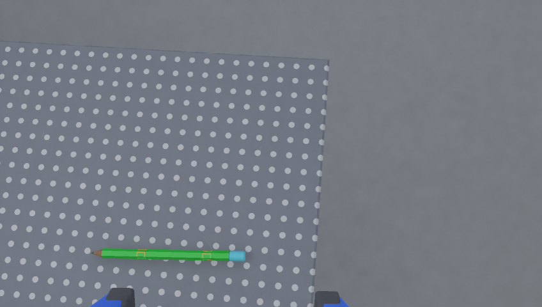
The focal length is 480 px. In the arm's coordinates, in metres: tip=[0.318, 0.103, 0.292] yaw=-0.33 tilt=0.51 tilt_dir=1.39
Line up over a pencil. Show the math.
Pencil: at (171, 254)
Spot straight below the gripper: (275, 274)
Gap right in the image ≈ -0.091 m
Gap up in the image ≈ 0.015 m
Image right, in the arm's axes = (cos(yaw), sin(yaw)) = (cos(-0.33), sin(-0.33)) = (0.946, -0.324)
Image up, in the arm's axes = (-sin(yaw), cos(yaw)) = (0.324, 0.946)
Move = gap right × image right + gap up × image up = -0.091 × (0.946, -0.324) + 0.015 × (0.324, 0.946) = (-0.081, 0.044) m
Goal = tip + move = (0.318, 0.103) + (-0.081, 0.044) = (0.237, 0.147) m
Length of the move = √((-0.081)² + 0.044²) = 0.092 m
Lined up before moving (within 0.02 m)? 0.092 ≥ 0.02, so no
